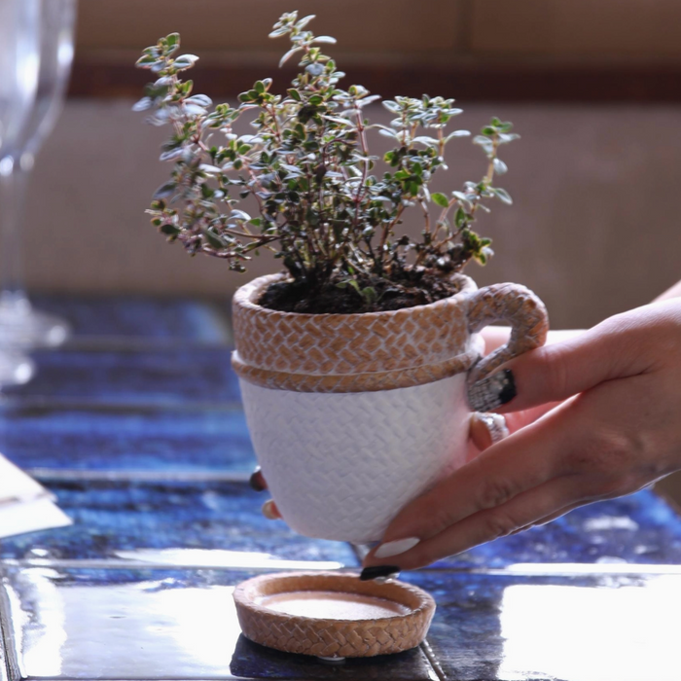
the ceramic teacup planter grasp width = 11.7 centimetres
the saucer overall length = 7.2 centimetres
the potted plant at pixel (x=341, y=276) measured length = 18.1 centimetres
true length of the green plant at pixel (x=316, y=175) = 13.8 centimetres
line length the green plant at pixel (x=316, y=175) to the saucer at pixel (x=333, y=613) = 16.6 centimetres
